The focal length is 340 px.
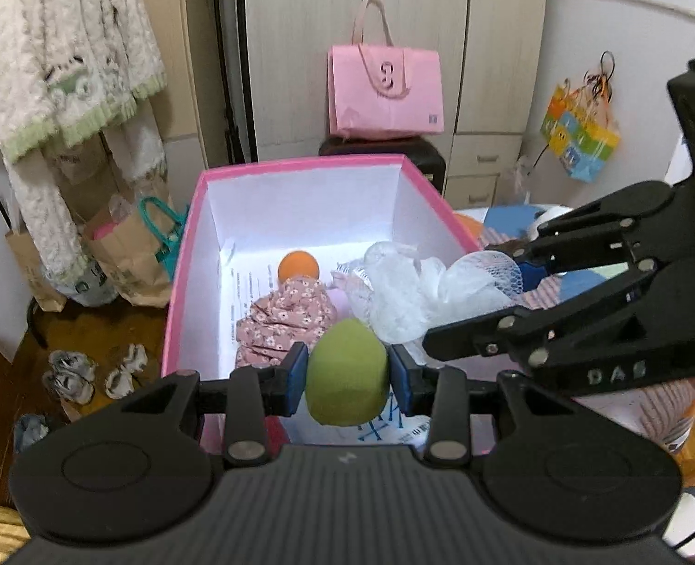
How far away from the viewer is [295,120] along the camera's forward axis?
946 millimetres

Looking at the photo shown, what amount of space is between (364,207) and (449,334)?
0.249m

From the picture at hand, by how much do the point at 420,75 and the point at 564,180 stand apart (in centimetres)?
63.9

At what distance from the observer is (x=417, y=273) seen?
0.160 m

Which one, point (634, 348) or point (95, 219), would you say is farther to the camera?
point (95, 219)

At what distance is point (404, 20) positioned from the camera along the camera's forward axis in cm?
78.6

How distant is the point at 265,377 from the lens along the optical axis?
0.109 meters

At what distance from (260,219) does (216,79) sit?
978 millimetres

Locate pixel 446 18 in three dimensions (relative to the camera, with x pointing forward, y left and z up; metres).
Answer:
(0.798, -0.307, 0.807)

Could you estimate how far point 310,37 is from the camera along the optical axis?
0.776 metres

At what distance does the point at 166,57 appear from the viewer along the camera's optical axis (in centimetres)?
77.6

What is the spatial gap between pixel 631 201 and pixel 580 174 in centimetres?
94.0

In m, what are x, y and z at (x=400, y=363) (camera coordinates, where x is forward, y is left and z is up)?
(0.126, -0.020, -0.030)

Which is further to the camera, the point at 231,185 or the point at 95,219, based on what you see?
the point at 95,219

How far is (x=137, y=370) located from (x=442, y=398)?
1.113m

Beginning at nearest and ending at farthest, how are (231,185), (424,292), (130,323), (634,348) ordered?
1. (634,348)
2. (424,292)
3. (231,185)
4. (130,323)

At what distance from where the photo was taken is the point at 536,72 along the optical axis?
3.197 ft

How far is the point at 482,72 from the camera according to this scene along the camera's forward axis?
950 millimetres

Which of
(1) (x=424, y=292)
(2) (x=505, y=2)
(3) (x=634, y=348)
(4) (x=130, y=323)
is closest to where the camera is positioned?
(3) (x=634, y=348)

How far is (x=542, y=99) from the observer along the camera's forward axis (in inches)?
39.84

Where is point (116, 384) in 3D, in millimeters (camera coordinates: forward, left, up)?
(867, 717, -327)

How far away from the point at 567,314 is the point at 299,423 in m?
0.176
